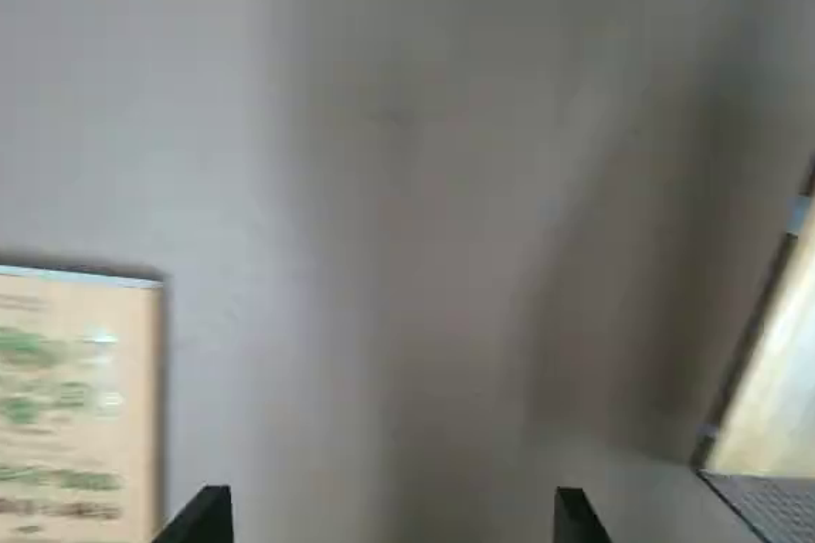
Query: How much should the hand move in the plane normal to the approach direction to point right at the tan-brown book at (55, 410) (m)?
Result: left 0.253 m; down 0.042 m
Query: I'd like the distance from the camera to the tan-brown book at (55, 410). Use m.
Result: 0.380 m
